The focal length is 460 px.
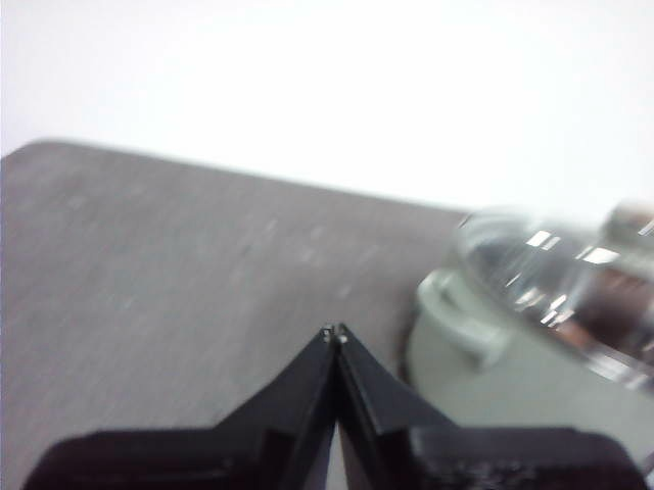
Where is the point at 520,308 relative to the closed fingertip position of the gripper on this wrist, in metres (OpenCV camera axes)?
(0.114, 0.012, 0.153)

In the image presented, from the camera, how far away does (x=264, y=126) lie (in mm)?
782

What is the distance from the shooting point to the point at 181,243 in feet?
1.772

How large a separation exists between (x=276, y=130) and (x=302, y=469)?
0.749m

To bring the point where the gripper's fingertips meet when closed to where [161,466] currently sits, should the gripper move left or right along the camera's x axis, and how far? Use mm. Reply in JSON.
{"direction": "left", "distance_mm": 19}

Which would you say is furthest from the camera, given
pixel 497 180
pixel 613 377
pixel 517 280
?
pixel 497 180

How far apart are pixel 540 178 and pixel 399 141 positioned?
11.41 inches

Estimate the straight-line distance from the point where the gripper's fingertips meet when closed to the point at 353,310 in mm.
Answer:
363

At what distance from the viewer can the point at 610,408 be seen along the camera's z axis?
0.255 m

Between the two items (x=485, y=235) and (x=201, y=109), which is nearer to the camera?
(x=485, y=235)

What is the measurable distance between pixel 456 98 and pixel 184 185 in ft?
1.551

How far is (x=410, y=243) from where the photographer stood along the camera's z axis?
0.678m

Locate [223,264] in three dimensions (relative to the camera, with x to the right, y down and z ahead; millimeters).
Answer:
(-124, 22, 518)

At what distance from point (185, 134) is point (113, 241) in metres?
0.313

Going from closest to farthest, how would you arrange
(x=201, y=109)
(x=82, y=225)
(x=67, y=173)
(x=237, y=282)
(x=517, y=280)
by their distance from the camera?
1. (x=517, y=280)
2. (x=237, y=282)
3. (x=82, y=225)
4. (x=67, y=173)
5. (x=201, y=109)

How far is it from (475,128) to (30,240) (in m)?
0.693

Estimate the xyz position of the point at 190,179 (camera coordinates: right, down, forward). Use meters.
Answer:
(-0.223, -0.103, 0.720)

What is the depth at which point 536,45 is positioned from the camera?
0.763 metres

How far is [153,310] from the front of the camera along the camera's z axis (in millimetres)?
424

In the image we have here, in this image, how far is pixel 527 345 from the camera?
278 mm

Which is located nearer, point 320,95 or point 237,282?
point 237,282

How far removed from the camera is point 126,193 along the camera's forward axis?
2.056ft

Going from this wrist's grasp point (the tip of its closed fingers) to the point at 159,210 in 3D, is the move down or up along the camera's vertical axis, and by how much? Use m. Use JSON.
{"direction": "up", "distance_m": 0.072}

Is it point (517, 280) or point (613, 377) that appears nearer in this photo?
point (613, 377)

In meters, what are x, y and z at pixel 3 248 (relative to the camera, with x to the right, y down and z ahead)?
(-0.325, 0.003, 0.458)

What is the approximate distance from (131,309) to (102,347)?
54 millimetres

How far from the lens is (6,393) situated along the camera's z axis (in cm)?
31.4
